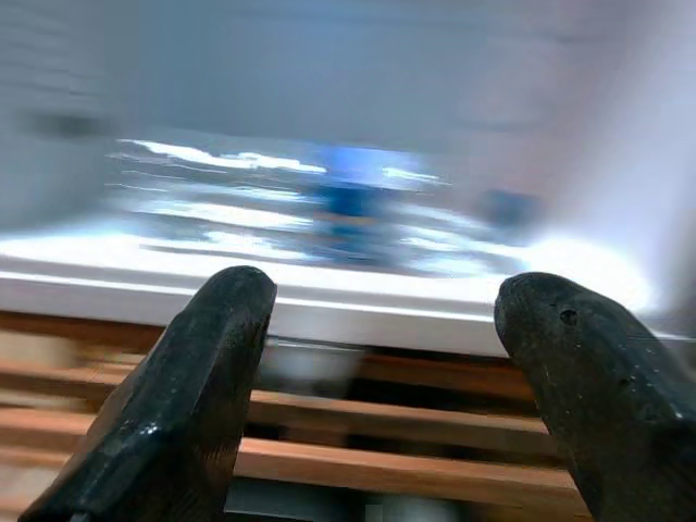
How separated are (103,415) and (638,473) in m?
0.074

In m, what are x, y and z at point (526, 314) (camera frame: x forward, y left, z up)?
(0.087, -0.035, -0.012)

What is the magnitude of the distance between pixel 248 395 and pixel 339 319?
135 mm

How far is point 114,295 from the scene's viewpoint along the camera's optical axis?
8.80 inches

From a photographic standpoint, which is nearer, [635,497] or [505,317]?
[635,497]

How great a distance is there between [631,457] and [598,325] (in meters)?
0.019

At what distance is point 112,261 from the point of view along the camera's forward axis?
23.7cm

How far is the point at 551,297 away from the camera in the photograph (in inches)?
3.18

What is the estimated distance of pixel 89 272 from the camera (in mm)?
229

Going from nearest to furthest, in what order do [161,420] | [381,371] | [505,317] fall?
1. [161,420]
2. [505,317]
3. [381,371]

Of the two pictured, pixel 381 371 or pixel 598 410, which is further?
pixel 381 371

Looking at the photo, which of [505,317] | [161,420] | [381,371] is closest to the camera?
[161,420]

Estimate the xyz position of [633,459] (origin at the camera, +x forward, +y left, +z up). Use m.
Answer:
(0.061, -0.040, -0.029)

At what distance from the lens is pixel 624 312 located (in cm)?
7.4

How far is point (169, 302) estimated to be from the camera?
0.723ft

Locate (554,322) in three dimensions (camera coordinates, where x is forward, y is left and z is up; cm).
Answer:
(7.8, -3.7, -1.2)

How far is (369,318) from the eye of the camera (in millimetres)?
214

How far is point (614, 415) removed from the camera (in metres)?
0.064

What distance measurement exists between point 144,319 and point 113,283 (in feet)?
0.085

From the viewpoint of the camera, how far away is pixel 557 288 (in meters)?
0.082

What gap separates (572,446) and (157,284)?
0.673ft

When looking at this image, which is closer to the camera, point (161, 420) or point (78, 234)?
point (161, 420)
